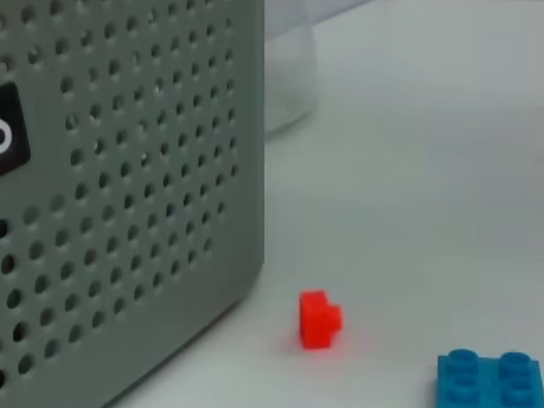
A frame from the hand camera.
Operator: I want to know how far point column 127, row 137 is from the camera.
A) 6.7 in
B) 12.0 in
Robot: B
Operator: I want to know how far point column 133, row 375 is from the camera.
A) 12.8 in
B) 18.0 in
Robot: A
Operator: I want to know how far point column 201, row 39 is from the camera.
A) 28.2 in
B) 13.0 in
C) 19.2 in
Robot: B
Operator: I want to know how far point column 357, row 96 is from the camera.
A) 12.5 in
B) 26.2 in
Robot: B
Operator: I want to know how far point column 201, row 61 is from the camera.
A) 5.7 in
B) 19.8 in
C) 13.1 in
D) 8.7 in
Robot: C
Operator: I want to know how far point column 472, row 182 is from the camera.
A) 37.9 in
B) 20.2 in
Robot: B
